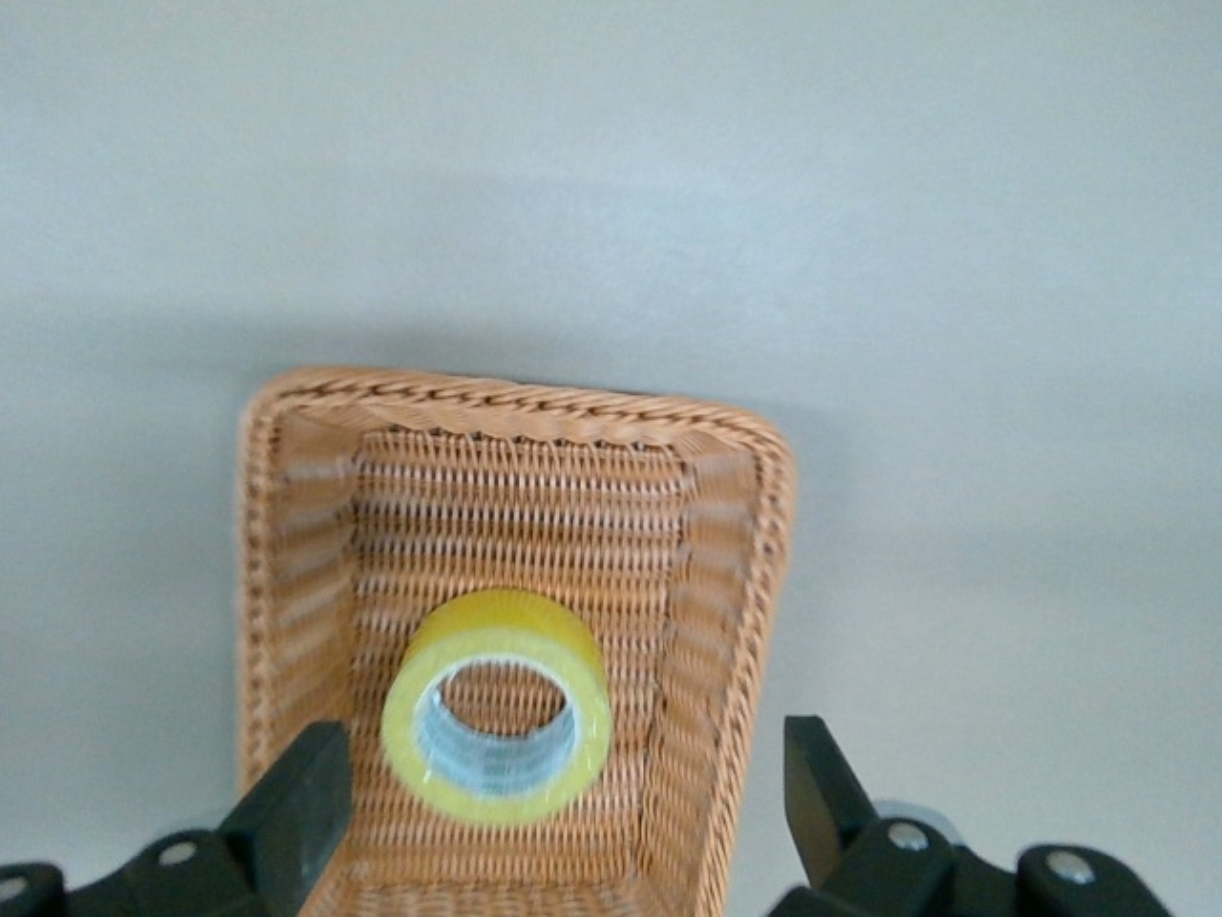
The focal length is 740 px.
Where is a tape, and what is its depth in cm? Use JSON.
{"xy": [503, 621], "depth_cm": 36.3}
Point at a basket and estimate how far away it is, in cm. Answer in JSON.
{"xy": [514, 398], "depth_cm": 31.8}
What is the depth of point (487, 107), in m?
0.34
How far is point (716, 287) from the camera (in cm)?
36.8
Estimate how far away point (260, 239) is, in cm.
34.7
